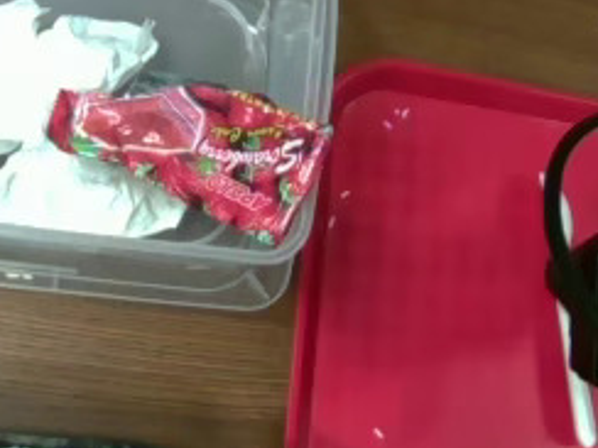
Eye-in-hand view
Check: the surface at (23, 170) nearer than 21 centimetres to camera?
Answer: no
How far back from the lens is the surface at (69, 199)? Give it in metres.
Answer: 0.392 metres
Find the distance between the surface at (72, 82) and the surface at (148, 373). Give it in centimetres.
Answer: 14.7 centimetres
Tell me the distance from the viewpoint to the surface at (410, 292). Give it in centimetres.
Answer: 44.2 centimetres
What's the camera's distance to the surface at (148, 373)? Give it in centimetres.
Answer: 40.6 centimetres
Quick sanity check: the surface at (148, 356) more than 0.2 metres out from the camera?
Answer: yes
